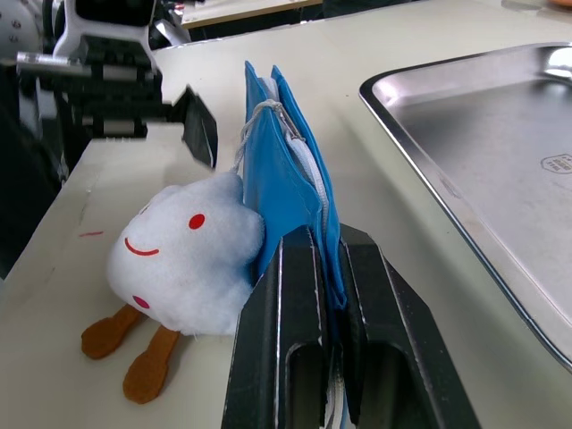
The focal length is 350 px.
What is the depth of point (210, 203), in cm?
15.5
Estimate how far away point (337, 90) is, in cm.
36.0
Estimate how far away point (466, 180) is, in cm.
21.3
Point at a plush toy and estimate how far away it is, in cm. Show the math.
Location: (180, 259)
Endpoints: (96, 358), (251, 210)
Span in pixels = sqrt((251 - 96)^2 + (358 - 210)^2) = 214 px
Actual span: about 9.9 cm
Distance = focal length * actual span / span in pixels = 350 * 9.9 / 214 = 16.2 cm
